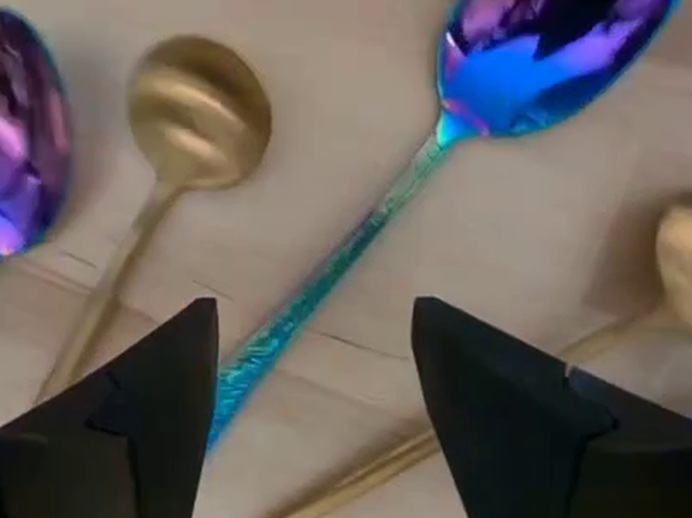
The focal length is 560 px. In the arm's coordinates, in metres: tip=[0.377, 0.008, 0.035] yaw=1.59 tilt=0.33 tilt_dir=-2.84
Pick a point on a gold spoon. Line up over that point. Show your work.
Gold spoon: pixel (200, 109)
Spot straight below the gripper: (326, 281)
Gap right in the image: about -0.029 m
Gap up in the image: about 0.044 m
Image right, in the arm's axes = (cos(yaw), sin(yaw)) = (cos(1.59), sin(1.59)) = (-0.019, 1.000)
Image up, in the arm's axes = (-sin(yaw), cos(yaw)) = (-1.000, -0.019)
Move = gap right * image right + gap up * image up = -0.029 * (-0.019, 1.000) + 0.044 * (-1.000, -0.019) = (-0.043, -0.030) m
Target = tip + move = (0.377, 0.008) + (-0.043, -0.030) = (0.334, -0.022) m
Length of the move = sqrt((-0.043)^2 + (-0.030)^2) = 0.052 m
Lined up before moving (within 0.02 m)? 0.052 >= 0.02, so no
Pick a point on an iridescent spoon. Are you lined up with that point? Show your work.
Iridescent spoon: pixel (563, 9)
Spot straight below the gripper: (326, 281)
Gap right in the image: about 0.052 m
Gap up in the image: about 0.065 m
Image right, in the arm's axes = (cos(yaw), sin(yaw)) = (cos(1.59), sin(1.59)) = (-0.019, 1.000)
Image up, in the arm's axes = (-sin(yaw), cos(yaw)) = (-1.000, -0.019)
Move = gap right * image right + gap up * image up = 0.052 * (-0.019, 1.000) + 0.065 * (-1.000, -0.019) = (-0.066, 0.051) m
Target = tip + move = (0.377, 0.008) + (-0.066, 0.051) = (0.311, 0.059) m
Length of the move = sqrt((-0.066)^2 + 0.051^2) = 0.083 m
Lined up (within 0.02 m)? 0.083 >= 0.02, so no
